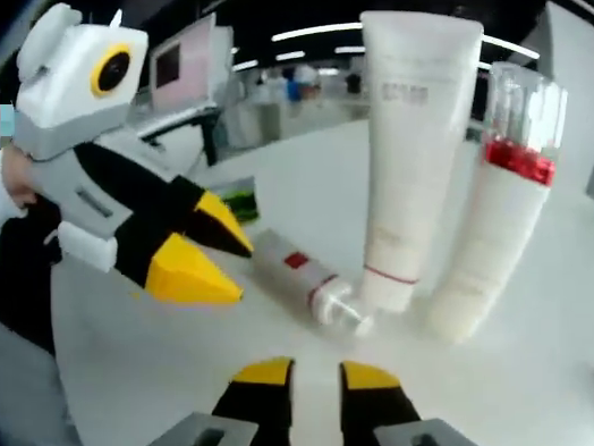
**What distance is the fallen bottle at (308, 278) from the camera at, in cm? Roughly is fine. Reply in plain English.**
From the viewpoint of this photo, the fallen bottle at (308, 278) is 15cm away.

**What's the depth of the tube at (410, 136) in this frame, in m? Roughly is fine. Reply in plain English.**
The distance between the lens and the tube at (410, 136) is 0.10m.

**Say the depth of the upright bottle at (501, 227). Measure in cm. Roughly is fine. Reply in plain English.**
In camera coordinates, the upright bottle at (501, 227) has a depth of 8cm.

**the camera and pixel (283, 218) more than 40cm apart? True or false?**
false

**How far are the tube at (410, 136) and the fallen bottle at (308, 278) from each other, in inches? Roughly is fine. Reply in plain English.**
distance from the tube at (410, 136) to the fallen bottle at (308, 278) is roughly 4in

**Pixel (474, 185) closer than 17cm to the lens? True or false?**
true

